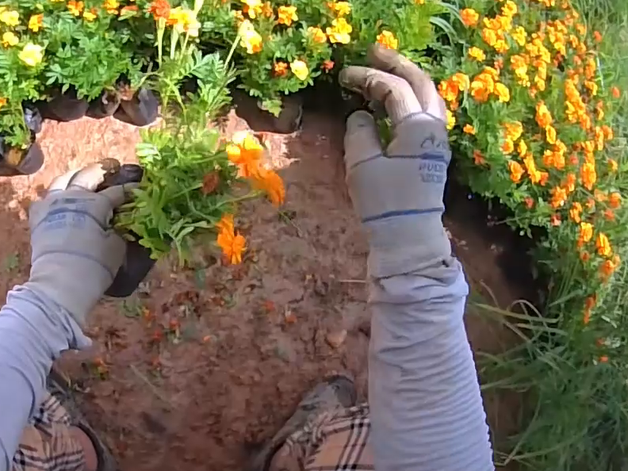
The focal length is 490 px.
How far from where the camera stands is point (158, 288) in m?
0.808

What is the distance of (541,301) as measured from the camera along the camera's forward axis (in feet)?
3.203

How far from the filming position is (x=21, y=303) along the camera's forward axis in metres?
0.315

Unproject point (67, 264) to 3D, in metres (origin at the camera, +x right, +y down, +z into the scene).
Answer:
(-0.188, 0.020, 0.341)

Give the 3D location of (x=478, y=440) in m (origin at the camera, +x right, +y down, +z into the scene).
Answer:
(0.129, 0.140, 0.322)

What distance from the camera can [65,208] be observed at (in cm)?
36.4

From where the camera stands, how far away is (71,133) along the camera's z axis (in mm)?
839

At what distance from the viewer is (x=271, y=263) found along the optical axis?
886mm

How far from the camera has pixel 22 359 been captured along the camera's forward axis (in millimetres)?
296

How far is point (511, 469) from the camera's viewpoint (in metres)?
0.934

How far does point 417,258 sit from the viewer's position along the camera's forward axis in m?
0.306
